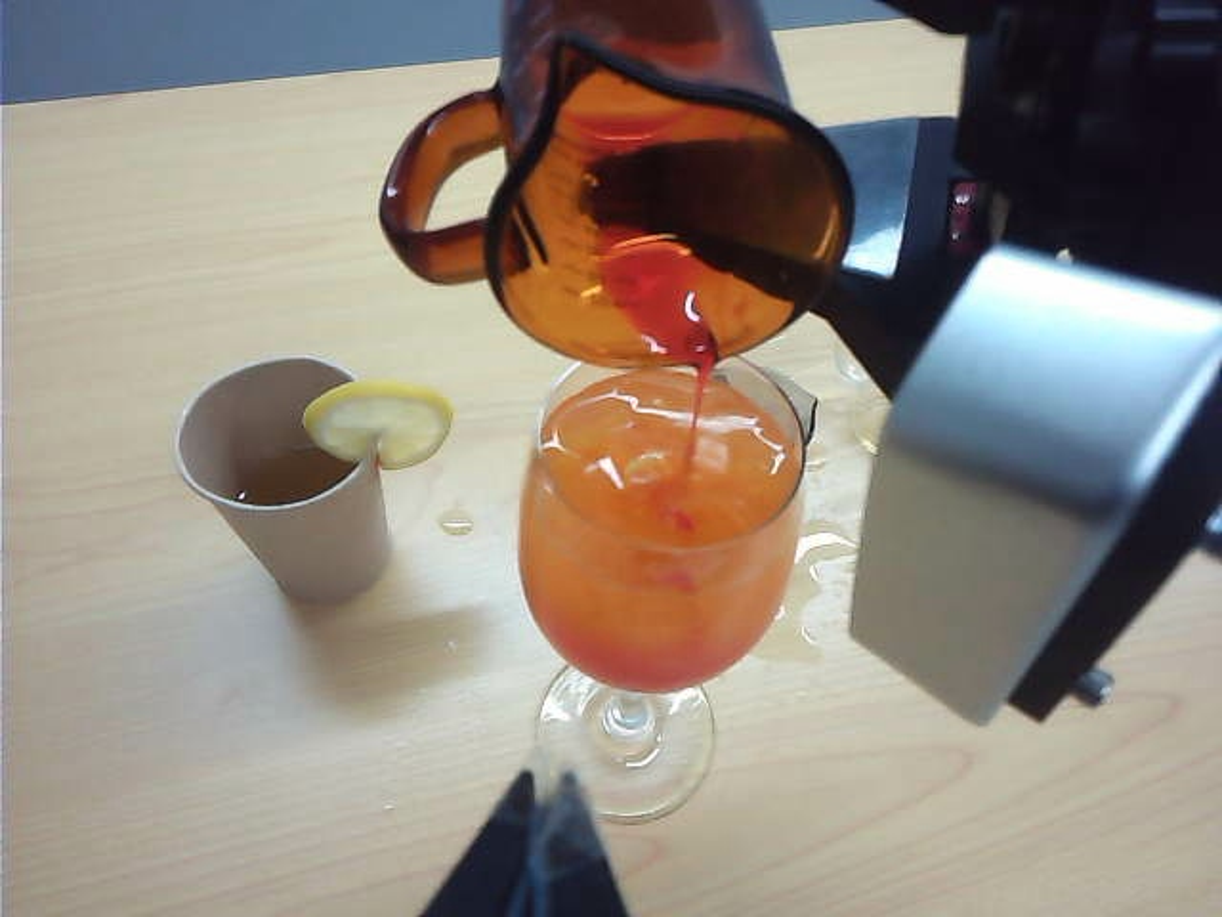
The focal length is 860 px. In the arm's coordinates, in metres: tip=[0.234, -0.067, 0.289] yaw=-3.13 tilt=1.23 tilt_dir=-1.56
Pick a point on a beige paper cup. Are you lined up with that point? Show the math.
Beige paper cup: at (289, 469)
Going straight down, the gripper lands: below the picture
Offset right in the picture ≈ -0.142 m
Offset up in the picture ≈ 0.217 m
Picture right, in the arm's axes = (cos(yaw), sin(yaw)) = (cos(-3.13), sin(-3.13)) = (-1.000, -0.012)
Picture up, in the arm's axes = (-sin(yaw), cos(yaw)) = (0.012, -1.000)
Move = offset right · picture right + offset up · picture up = -0.142 · (-1.000, -0.012) + 0.217 · (0.012, -1.000) = (0.145, -0.215) m
Goal = tip + move = (0.234, -0.067) + (0.145, -0.215) = (0.379, -0.282) m
Distance to move = √(0.145² + (-0.215)²) = 0.259 m
Lined up (within 0.02 m)? 0.259 ≥ 0.02, so no
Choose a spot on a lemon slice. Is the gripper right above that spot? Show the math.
Lemon slice: at (379, 423)
Going straight down, the gripper lands: below the picture
Offset right in the picture ≈ -0.086 m
Offset up in the picture ≈ 0.191 m
Picture right, in the arm's axes = (cos(yaw), sin(yaw)) = (cos(-3.13), sin(-3.13)) = (-1.000, -0.012)
Picture up, in the arm's axes = (-sin(yaw), cos(yaw)) = (0.012, -1.000)
Move = offset right · picture right + offset up · picture up = -0.086 · (-1.000, -0.012) + 0.191 · (0.012, -1.000) = (0.088, -0.190) m
Goal = tip + move = (0.234, -0.067) + (0.088, -0.190) = (0.322, -0.257) m
Distance to move = √(0.088² + (-0.190)²) = 0.209 m
Lined up (within 0.02 m)? 0.209 ≥ 0.02, so no
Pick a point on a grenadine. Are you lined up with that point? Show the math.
Grenadine: at (705, 348)
Going straight down, the gripper lands: below the picture
Offset right in the picture ≈ 0.023 m
Offset up in the picture ≈ 0.091 m
Picture right, in the arm's axes = (cos(yaw), sin(yaw)) = (cos(-3.13), sin(-3.13)) = (-1.000, -0.012)
Picture up, in the arm's axes = (-sin(yaw), cos(yaw)) = (0.012, -1.000)
Move = offset right · picture right + offset up · picture up = 0.023 · (-1.000, -0.012) + 0.091 · (0.012, -1.000) = (-0.022, -0.091) m
Goal = tip + move = (0.234, -0.067) + (-0.022, -0.091) = (0.212, -0.158) m
Distance to move = √((-0.022)² + (-0.091)²) = 0.094 m
Lined up (within 0.02 m)? 0.094 ≥ 0.02, so no
